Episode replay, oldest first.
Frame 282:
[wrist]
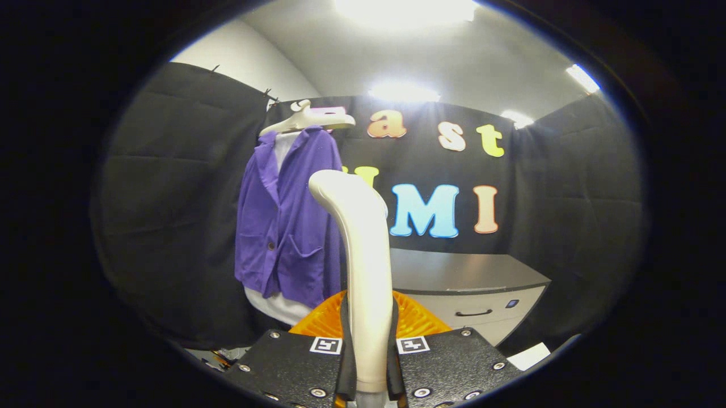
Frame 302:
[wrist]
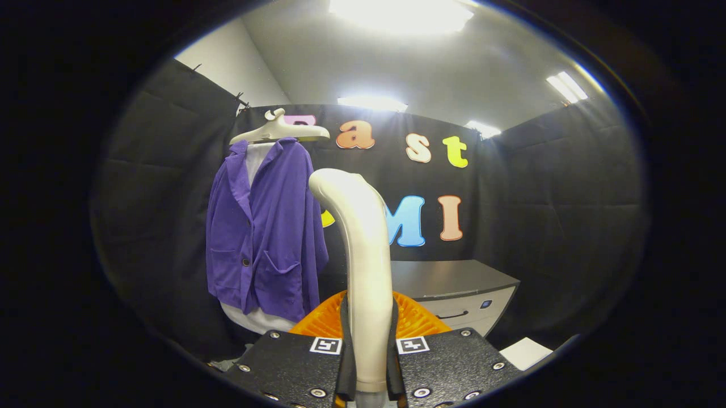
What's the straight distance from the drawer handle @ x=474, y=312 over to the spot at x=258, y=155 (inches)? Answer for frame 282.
Somewhere around 31.4 inches.
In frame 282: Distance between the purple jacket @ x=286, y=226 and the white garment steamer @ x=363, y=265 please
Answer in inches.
Just about 16.1 inches.
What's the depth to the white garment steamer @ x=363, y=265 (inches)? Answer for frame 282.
The white garment steamer @ x=363, y=265 sits about 4.5 inches away.
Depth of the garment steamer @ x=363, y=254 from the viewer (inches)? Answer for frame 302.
Estimated at 4.6 inches.
